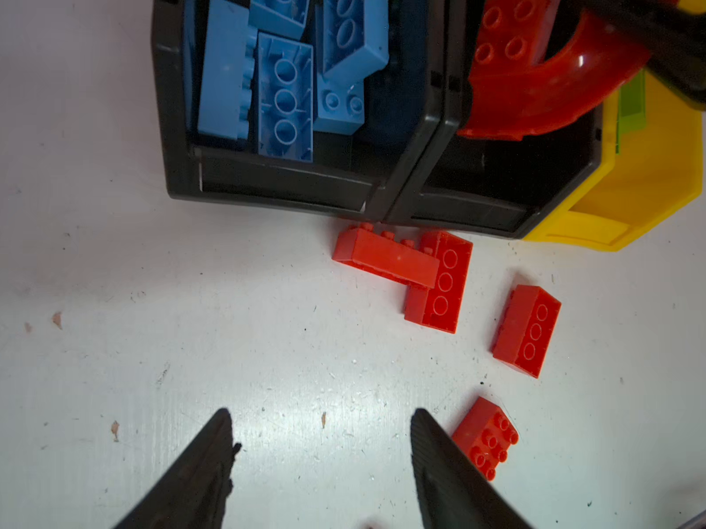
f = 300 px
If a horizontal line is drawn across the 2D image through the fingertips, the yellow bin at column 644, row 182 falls above it.
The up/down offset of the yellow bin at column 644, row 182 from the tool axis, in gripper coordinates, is 2.9 centimetres up.
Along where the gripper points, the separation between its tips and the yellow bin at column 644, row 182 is 19.4 centimetres.
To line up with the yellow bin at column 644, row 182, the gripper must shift right.
